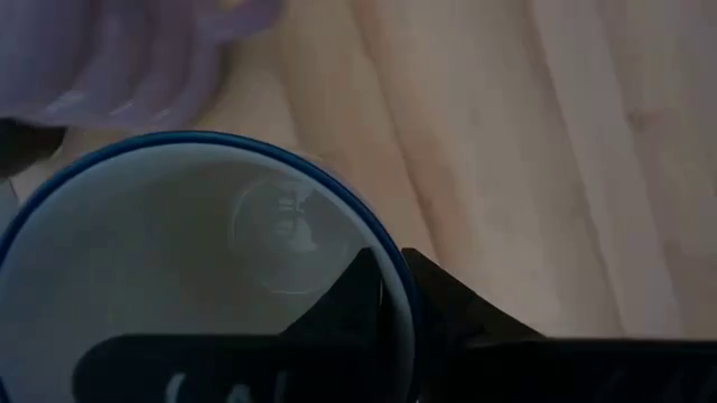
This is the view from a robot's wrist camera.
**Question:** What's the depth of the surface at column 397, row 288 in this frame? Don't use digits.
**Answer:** eight centimetres

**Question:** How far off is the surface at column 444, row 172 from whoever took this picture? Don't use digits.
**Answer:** thirty-two centimetres

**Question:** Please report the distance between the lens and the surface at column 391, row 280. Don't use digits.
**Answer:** eight centimetres

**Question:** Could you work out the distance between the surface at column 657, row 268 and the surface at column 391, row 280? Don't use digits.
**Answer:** thirty-three centimetres

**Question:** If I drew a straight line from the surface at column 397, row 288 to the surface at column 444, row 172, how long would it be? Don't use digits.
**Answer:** twenty-five centimetres

